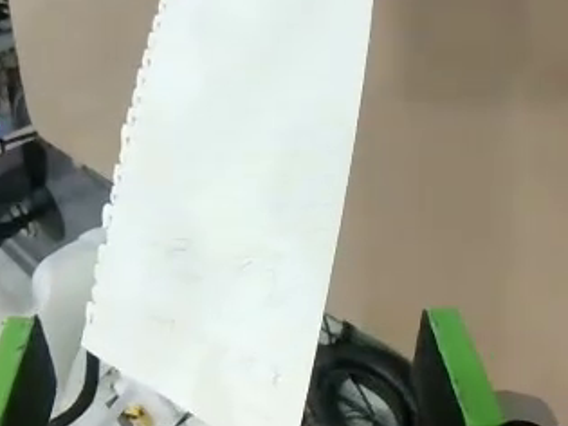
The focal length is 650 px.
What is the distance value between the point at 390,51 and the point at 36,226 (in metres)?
2.98

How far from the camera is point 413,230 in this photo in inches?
18.97

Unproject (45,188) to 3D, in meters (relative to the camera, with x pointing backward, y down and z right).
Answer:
(-3.019, -0.108, -1.148)

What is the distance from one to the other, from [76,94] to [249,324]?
24.61 inches

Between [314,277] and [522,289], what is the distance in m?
0.30

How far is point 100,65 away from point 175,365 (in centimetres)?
53.6

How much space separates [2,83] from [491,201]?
2920mm

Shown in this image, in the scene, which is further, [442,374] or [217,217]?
[217,217]

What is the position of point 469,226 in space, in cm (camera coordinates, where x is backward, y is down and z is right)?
(-44.5, 1.0, 12.9)

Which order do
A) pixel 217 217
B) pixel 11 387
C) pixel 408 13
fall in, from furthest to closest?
pixel 408 13, pixel 217 217, pixel 11 387

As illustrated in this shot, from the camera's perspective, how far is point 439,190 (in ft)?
1.47

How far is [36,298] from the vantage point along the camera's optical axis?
0.80 meters

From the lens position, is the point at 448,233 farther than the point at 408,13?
Yes

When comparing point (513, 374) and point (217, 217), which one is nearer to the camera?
point (217, 217)

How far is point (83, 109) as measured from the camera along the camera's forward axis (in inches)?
29.34

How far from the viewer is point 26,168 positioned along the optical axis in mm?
2955

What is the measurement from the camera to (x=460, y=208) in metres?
0.44

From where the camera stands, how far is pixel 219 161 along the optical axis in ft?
0.73

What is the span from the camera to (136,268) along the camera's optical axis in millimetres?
248

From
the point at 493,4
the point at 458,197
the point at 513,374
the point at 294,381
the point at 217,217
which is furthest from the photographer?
the point at 513,374

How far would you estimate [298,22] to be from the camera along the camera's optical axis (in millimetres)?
208

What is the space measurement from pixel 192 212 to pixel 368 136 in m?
0.27

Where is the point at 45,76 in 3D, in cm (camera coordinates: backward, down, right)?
(-78.1, -17.0, -30.3)
